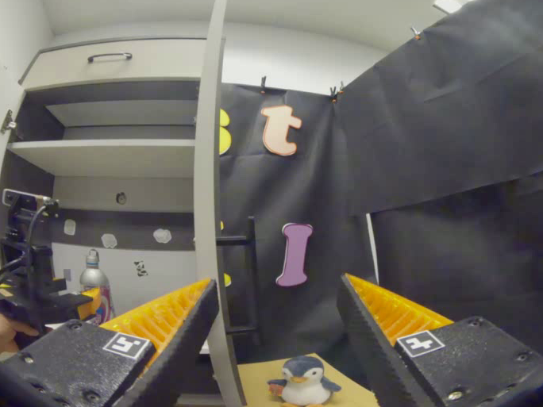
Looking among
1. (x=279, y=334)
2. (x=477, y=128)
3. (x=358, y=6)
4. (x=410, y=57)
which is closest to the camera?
(x=477, y=128)

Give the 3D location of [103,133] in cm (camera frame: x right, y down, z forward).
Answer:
(-52.3, -23.1, 63.2)

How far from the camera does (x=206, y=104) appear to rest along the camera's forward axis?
0.668 feet

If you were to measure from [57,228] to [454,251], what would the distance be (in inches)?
48.57

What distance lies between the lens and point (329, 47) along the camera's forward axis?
1454 mm

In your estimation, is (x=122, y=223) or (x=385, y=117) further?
(x=385, y=117)

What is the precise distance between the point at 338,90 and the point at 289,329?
1.30 metres

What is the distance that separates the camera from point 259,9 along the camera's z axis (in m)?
1.27

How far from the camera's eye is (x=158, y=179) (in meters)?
0.69

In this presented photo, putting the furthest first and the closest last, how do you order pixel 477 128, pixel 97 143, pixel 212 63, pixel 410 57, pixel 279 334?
pixel 279 334, pixel 410 57, pixel 477 128, pixel 97 143, pixel 212 63

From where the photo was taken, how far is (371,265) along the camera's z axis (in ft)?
3.42

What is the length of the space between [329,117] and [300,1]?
109.4 centimetres

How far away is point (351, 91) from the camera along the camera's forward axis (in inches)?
41.04

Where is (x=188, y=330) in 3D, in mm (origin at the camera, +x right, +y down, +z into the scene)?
(-38, 68, 100)

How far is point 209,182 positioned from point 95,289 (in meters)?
0.45

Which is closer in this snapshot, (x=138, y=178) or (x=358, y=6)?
(x=138, y=178)

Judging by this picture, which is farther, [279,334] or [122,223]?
[279,334]

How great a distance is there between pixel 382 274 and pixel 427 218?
345 mm

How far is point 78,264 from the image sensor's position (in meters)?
0.58

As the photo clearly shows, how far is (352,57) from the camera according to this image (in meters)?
1.49

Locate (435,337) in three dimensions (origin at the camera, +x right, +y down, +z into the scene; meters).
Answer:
(0.060, 0.058, 0.067)

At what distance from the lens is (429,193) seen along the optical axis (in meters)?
0.69

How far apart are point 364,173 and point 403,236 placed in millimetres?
334
